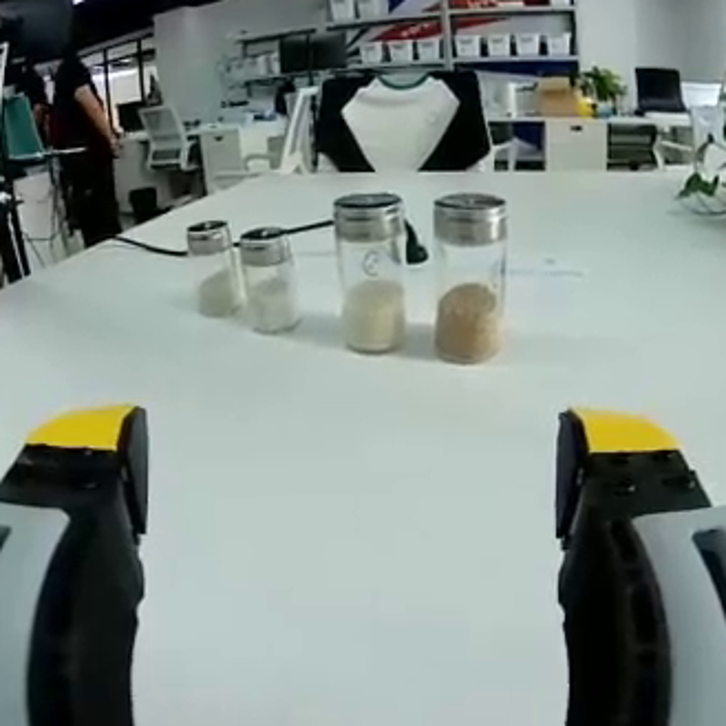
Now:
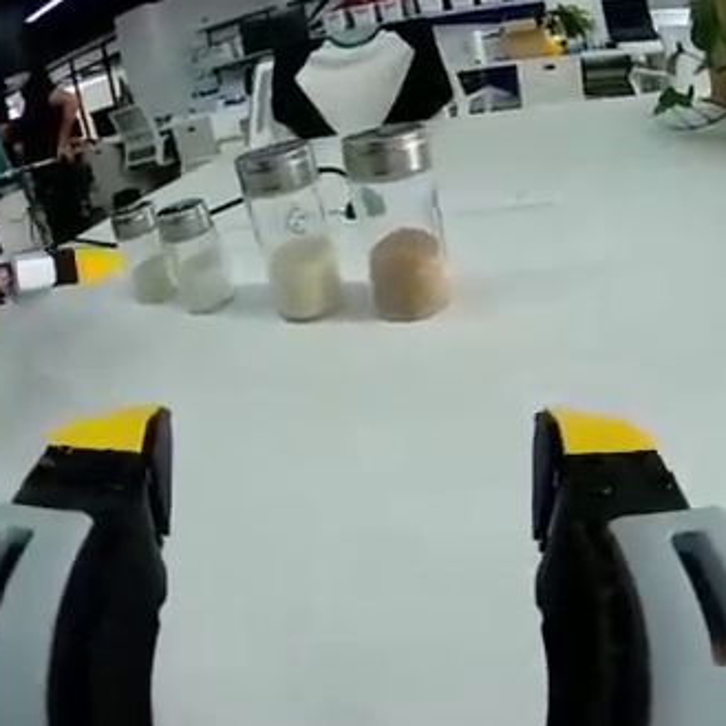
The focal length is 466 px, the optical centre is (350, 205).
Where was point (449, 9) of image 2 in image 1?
[485, 56]
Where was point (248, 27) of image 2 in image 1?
[287, 46]
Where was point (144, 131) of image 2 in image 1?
[172, 133]
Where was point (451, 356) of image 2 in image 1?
[502, 397]
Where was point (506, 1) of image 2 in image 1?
[542, 55]
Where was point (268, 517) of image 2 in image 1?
[355, 519]
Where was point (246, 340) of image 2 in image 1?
[314, 365]
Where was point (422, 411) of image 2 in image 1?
[480, 440]
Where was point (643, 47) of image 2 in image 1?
[670, 119]
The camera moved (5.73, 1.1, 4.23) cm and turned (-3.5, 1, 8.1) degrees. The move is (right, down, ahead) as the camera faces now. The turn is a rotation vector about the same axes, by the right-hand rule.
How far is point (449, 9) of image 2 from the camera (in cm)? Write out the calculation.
Same point in image 1: (485, 56)
Lens distortion: too large to triangulate
Depth by eye ≈ 460.4 cm
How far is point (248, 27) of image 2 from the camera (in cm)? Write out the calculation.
Same point in image 1: (287, 46)
Lens distortion: too large to triangulate
Depth by eye ≈ 374.2 cm
